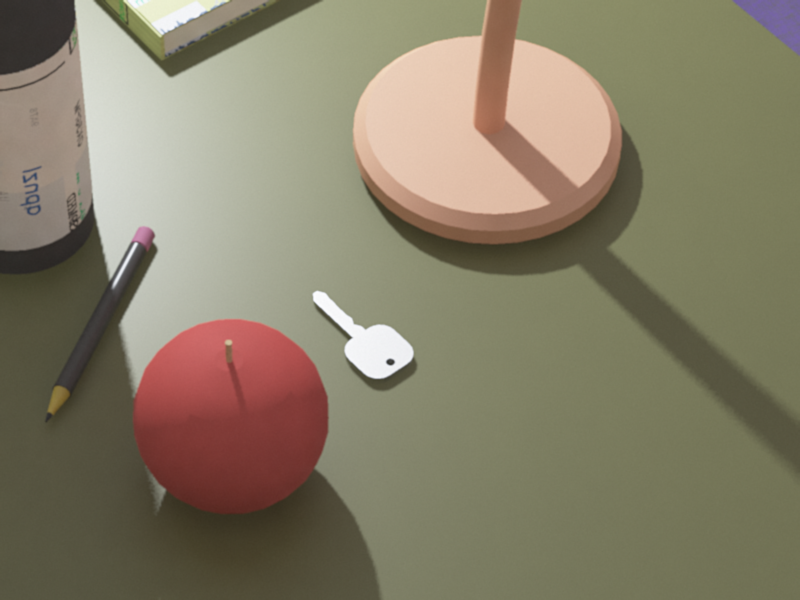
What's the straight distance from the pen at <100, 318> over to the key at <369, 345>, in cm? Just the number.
10.8
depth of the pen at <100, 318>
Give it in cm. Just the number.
104.8
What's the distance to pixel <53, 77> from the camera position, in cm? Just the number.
99.9
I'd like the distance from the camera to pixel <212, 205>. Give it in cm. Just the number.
109.9
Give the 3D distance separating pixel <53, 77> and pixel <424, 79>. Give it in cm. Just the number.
19.0
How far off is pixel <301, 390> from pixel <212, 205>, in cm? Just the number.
15.9
